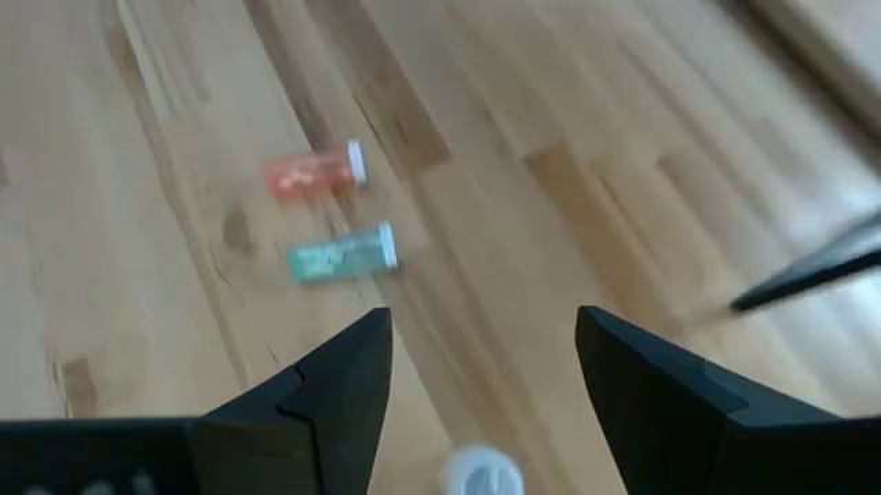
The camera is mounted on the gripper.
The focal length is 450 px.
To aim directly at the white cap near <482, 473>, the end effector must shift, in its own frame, down.
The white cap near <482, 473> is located 17 centimetres from the end effector's fingertips.
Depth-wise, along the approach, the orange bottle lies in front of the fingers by 20 centimetres.
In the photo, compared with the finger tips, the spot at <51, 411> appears lower.
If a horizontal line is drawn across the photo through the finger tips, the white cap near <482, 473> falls below it.
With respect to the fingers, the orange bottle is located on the left.
